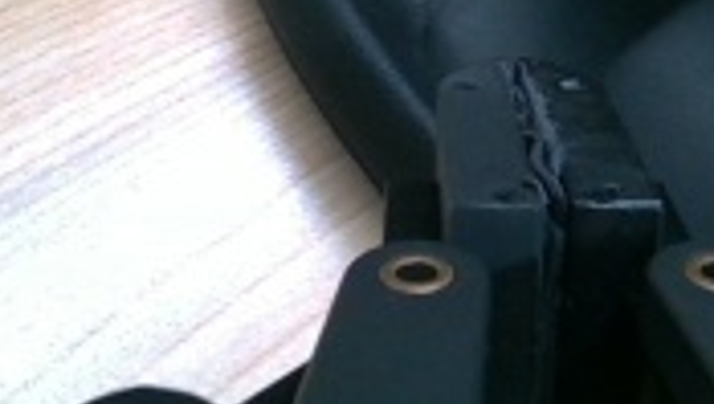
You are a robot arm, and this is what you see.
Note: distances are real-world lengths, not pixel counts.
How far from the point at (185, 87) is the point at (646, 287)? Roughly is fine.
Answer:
~92 millimetres
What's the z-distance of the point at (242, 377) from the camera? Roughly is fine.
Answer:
~133 millimetres
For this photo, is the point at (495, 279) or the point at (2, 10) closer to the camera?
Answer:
the point at (495, 279)
